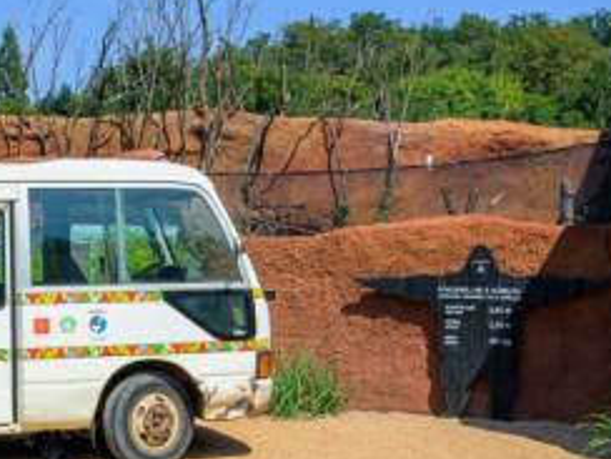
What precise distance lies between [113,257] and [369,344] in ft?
12.0

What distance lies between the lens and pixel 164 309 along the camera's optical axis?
8.90 metres

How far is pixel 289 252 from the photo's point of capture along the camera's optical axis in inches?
475

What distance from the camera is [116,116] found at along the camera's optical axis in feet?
59.8

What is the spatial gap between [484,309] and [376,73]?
8.64 meters

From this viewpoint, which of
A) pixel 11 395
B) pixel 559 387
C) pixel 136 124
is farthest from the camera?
pixel 136 124

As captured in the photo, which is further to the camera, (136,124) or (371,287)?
(136,124)

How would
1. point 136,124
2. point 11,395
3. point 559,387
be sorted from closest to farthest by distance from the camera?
point 11,395 < point 559,387 < point 136,124

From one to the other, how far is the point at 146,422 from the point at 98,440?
422mm

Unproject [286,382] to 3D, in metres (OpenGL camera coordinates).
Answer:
(-0.18, -1.42, -11.32)

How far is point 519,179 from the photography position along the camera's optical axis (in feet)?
42.9

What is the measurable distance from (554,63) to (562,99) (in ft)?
38.9

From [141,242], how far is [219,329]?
0.89 meters

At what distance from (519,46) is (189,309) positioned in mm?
44072

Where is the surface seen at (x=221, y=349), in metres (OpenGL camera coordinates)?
(-0.63, -0.91, -9.08)

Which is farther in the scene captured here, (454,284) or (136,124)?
(136,124)

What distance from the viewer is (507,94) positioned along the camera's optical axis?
39.8 metres

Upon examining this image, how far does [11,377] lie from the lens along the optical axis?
844 cm

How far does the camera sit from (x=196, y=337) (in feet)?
29.5

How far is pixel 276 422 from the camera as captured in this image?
35.6ft

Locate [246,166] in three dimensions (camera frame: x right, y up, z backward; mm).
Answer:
(-876, 928, -17855)

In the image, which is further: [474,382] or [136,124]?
[136,124]

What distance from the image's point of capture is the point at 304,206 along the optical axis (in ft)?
50.0
